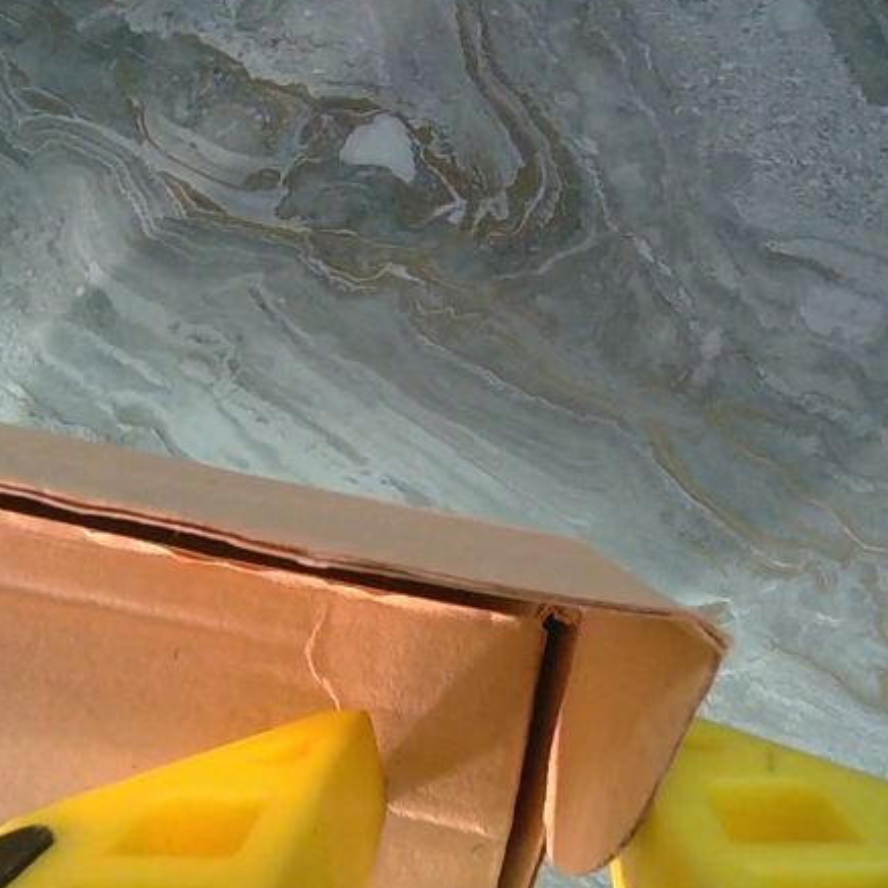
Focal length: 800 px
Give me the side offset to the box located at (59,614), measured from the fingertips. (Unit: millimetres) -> Left 48 millimetres
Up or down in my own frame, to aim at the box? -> Up
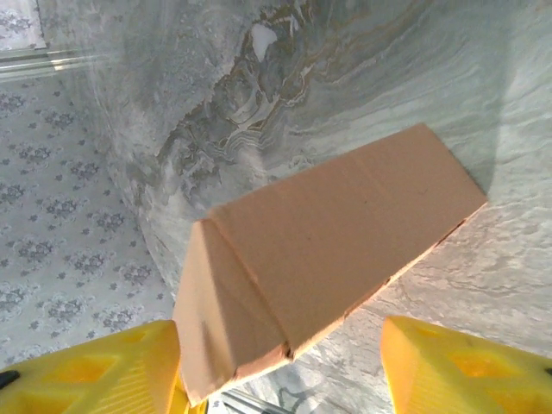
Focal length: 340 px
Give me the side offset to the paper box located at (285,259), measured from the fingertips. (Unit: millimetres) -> Right 1 millimetre
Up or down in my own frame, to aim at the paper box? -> Up
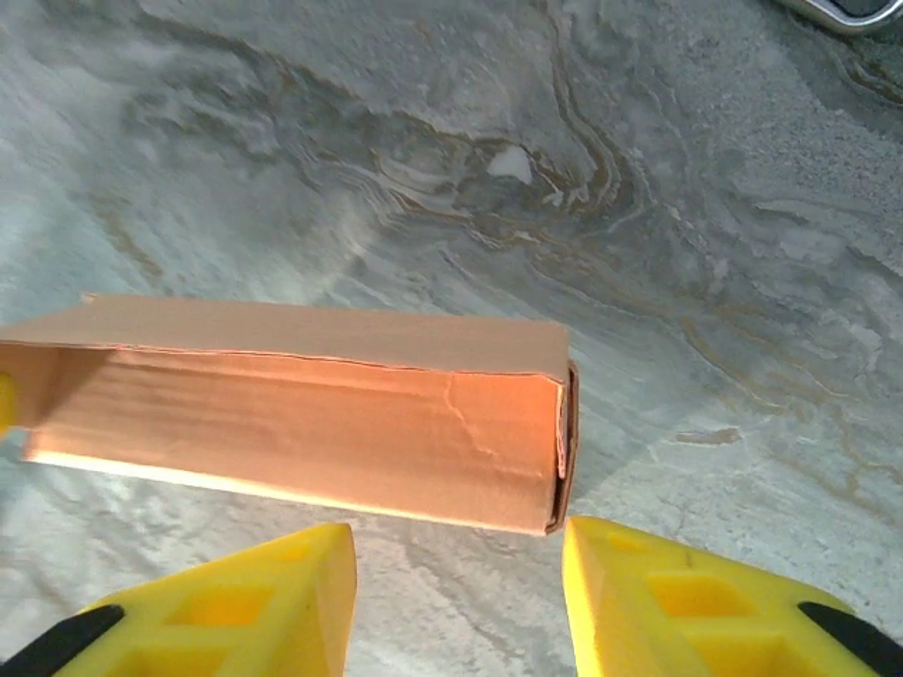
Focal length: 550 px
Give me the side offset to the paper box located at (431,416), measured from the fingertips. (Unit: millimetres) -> Left 6 millimetres
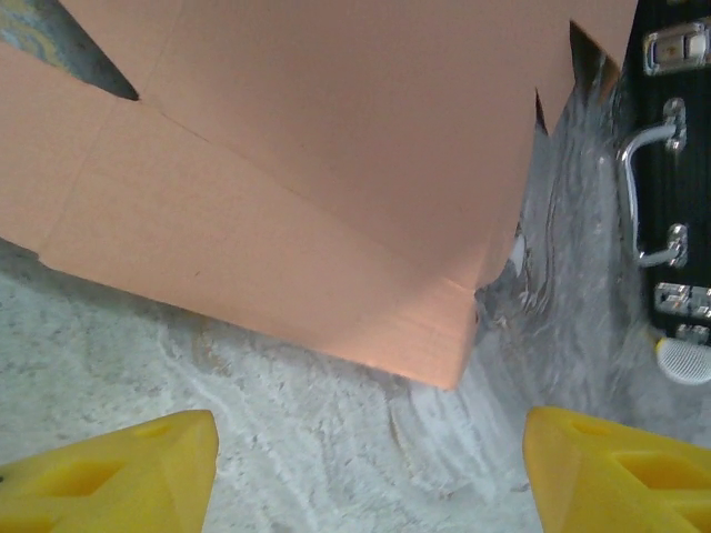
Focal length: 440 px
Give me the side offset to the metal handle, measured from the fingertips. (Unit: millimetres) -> Right 203 millimetres
